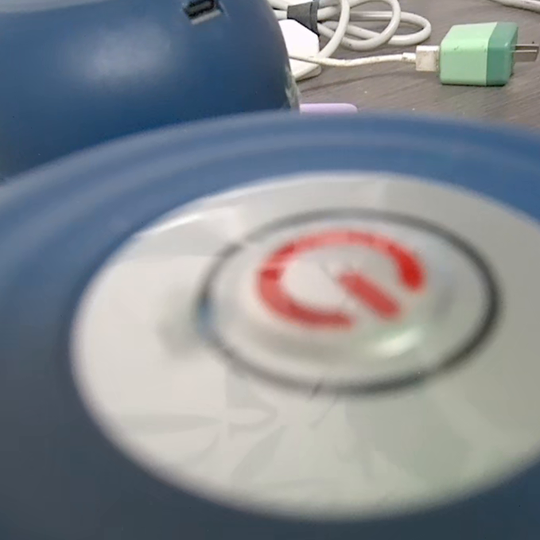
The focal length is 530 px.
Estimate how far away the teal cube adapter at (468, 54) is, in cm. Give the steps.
True span ≈ 8.4 cm
Edges: (416, 54), (537, 54)
Apparent span = 537 - 416 = 121 px
Depth = focal length · true span / apparent span = 530 · 8.4 / 121 = 36.8 cm
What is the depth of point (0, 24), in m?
0.116
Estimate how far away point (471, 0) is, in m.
0.504
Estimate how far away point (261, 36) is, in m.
0.127
